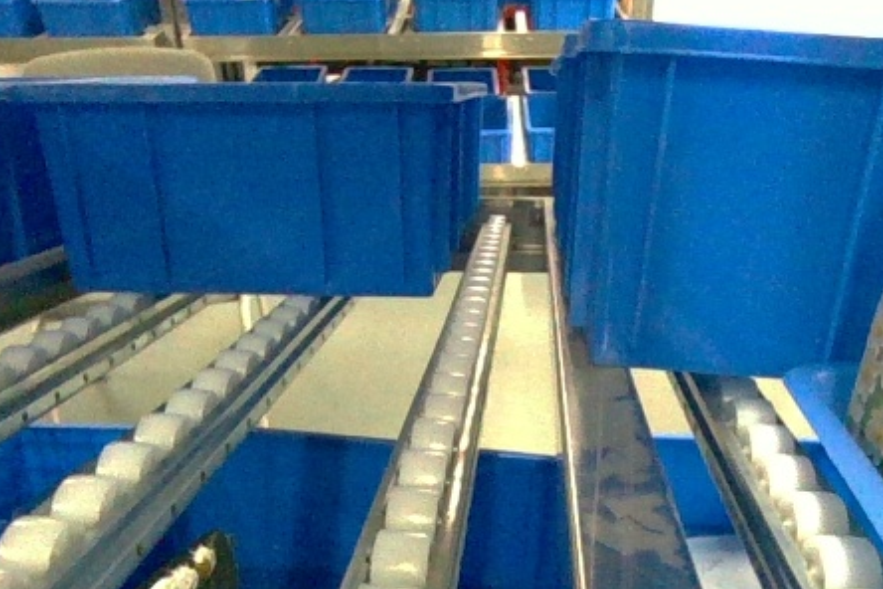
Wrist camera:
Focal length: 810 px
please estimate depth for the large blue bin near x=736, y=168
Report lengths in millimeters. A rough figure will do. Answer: 393 mm
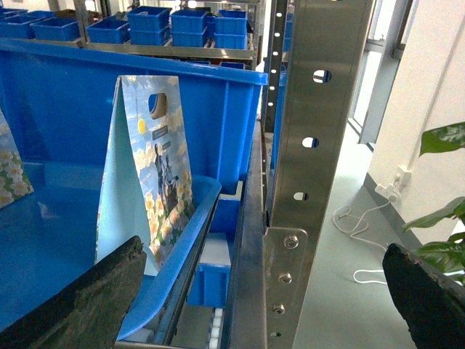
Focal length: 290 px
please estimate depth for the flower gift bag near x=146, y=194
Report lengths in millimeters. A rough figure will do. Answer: 216 mm
